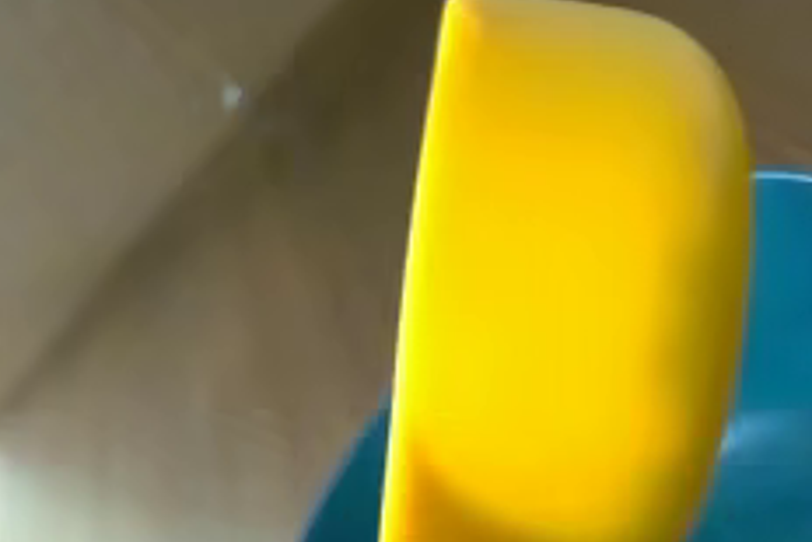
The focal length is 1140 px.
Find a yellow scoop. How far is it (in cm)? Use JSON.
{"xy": [572, 302], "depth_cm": 9.9}
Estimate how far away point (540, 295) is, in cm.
9.9
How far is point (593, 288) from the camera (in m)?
0.099
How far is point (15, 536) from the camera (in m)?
0.778
